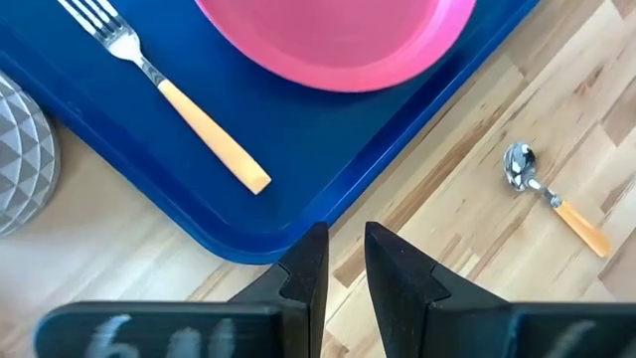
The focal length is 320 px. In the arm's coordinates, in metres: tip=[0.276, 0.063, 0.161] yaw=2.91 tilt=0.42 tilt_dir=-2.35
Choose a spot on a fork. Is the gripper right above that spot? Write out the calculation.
Fork: pixel (97, 18)
Where the gripper would land: (288, 205)
Gap right in the picture ~ -0.142 m
Gap up in the picture ~ 0.141 m
Picture right, in the arm's axes = (cos(yaw), sin(yaw)) = (cos(2.91), sin(2.91)) = (-0.973, 0.230)
Picture up, in the arm's axes = (-sin(yaw), cos(yaw)) = (-0.230, -0.973)
Move = gap right * picture right + gap up * picture up = -0.142 * (-0.973, 0.230) + 0.141 * (-0.230, -0.973) = (0.106, -0.170) m
Target = tip + move = (0.276, 0.063) + (0.106, -0.170) = (0.382, -0.107) m
Length of the move = sqrt(0.106**2 + (-0.170)**2) = 0.200 m
Lined up (within 0.02 m)? 0.200 >= 0.02, so no
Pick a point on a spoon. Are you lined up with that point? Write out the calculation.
Spoon: pixel (520, 159)
Where the gripper would land: (288, 205)
Gap right in the picture ~ 0.232 m
Gap up in the picture ~ 0.042 m
Picture right, in the arm's axes = (cos(yaw), sin(yaw)) = (cos(2.91), sin(2.91)) = (-0.973, 0.230)
Picture up, in the arm's axes = (-sin(yaw), cos(yaw)) = (-0.230, -0.973)
Move = gap right * picture right + gap up * picture up = 0.232 * (-0.973, 0.230) + 0.042 * (-0.230, -0.973) = (-0.235, 0.012) m
Target = tip + move = (0.276, 0.063) + (-0.235, 0.012) = (0.041, 0.075) m
Length of the move = sqrt((-0.235)**2 + 0.012**2) = 0.235 m
Lined up (within 0.02 m)? 0.235 >= 0.02, so no
